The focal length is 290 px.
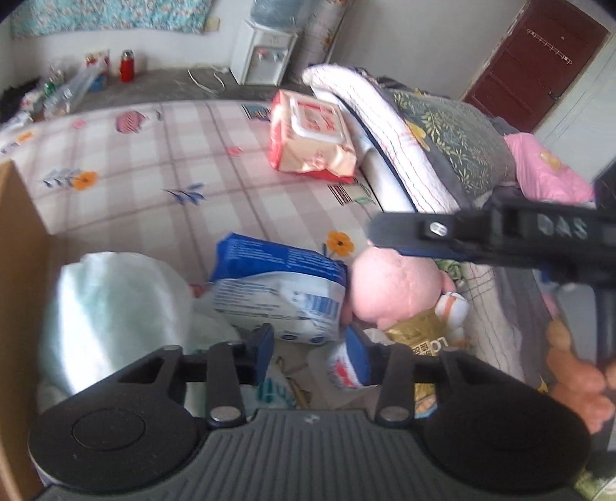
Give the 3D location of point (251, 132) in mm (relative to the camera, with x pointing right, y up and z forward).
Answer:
(-91, 204, 407)

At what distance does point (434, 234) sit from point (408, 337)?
0.14 m

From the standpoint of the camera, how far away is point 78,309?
4.67 inches

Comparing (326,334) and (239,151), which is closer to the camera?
(326,334)

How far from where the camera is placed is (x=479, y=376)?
0.08 m

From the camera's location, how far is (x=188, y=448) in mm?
47

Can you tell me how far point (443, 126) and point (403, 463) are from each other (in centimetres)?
55.2

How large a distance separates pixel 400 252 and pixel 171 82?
1.64 meters

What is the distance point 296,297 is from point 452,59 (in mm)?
2675

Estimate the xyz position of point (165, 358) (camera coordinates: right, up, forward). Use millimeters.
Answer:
(-48, -31, 84)

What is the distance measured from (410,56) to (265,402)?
242.5 centimetres

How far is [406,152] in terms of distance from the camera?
15.22 inches

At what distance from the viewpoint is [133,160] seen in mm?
311

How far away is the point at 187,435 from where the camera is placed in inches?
2.01

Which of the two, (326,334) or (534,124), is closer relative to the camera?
(326,334)

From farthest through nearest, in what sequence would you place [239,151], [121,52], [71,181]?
[121,52]
[239,151]
[71,181]

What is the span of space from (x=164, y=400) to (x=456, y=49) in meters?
2.78

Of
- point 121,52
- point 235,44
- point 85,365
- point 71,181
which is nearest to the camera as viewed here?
point 85,365

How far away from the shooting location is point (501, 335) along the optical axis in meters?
0.30

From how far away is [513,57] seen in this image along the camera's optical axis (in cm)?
157.8

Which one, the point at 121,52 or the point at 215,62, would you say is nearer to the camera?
the point at 121,52

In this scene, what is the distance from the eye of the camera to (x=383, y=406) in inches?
2.50

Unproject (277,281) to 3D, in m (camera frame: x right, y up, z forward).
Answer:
(-0.027, -0.014, 0.235)
